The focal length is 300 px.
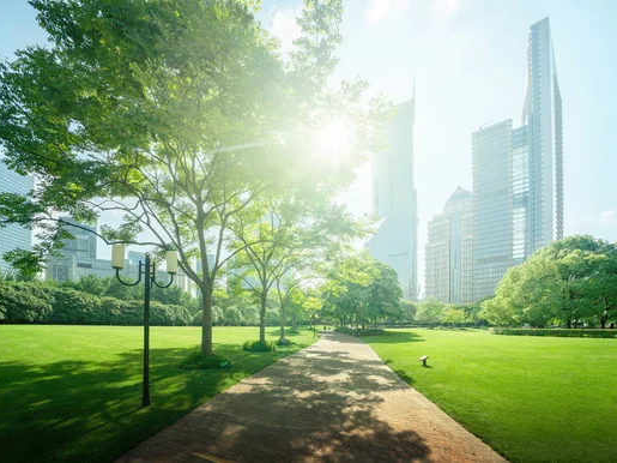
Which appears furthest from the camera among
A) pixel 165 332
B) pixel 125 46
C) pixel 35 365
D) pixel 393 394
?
pixel 165 332

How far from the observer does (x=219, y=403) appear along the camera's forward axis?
8274 millimetres

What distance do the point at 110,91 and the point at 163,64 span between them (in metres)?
2.20

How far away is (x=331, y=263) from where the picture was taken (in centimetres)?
2222

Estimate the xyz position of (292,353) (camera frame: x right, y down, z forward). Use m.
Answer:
(-1.12, 8.37, 20.69)

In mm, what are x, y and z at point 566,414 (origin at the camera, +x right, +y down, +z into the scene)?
(6580, 4684, 7985)

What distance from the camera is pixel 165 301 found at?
63382 millimetres

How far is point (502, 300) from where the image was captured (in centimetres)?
4770

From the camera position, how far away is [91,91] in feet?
32.8

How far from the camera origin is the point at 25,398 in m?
7.62

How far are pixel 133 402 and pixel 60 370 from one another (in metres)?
6.15

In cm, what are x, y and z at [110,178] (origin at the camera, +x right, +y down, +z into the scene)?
(-790, -212, 1169)

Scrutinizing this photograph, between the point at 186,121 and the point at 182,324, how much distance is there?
53.4 m

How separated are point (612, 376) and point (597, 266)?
3701 centimetres

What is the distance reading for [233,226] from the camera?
20.6m

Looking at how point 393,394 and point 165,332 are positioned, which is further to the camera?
point 165,332

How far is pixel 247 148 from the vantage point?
10647 mm

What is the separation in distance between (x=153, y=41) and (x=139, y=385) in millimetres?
10496

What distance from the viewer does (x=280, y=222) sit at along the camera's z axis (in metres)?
19.5

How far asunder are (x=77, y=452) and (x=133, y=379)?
5.70m

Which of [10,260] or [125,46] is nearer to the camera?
[125,46]

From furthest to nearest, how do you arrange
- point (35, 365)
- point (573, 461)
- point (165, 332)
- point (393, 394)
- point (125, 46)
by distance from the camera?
point (165, 332) > point (35, 365) > point (393, 394) > point (125, 46) > point (573, 461)

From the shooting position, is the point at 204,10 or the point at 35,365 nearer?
the point at 204,10
